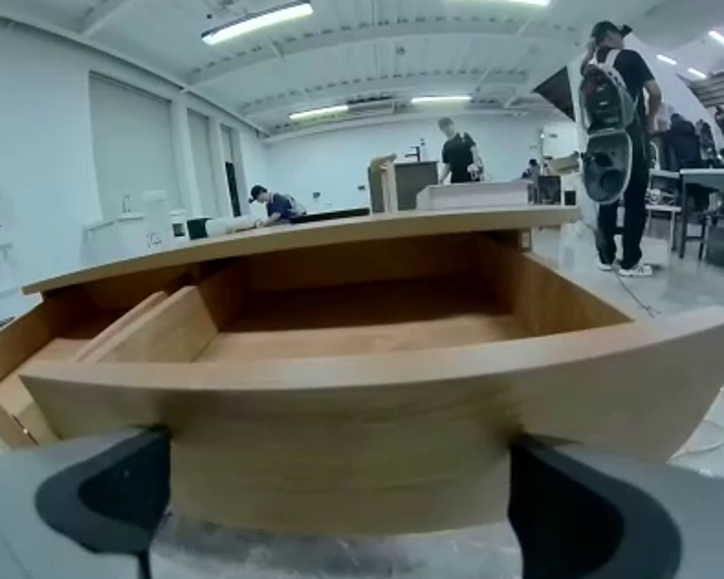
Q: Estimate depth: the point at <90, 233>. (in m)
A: 1.80 meters.
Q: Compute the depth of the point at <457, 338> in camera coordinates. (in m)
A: 0.24 meters.
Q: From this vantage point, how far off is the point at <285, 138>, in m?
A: 5.64 meters.
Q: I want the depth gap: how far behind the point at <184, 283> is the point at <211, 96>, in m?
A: 3.31 meters.
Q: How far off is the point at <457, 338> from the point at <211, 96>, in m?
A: 5.23 meters.
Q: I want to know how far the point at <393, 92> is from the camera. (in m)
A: 4.84 meters.
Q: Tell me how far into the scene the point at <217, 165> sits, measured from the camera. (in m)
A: 4.23 meters.
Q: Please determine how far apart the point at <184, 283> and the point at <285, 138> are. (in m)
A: 6.51 meters.
